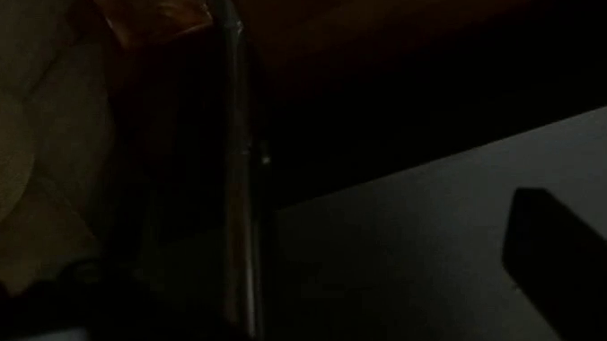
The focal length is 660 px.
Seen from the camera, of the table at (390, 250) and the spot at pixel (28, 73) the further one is the spot at pixel (28, 73).
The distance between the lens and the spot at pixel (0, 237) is 21 inches.
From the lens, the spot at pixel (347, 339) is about 23 inches away.
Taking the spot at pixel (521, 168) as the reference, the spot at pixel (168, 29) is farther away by 14 inches.
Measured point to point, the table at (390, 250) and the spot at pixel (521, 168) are 4 inches apart.
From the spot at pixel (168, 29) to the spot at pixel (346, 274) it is 18 inches.
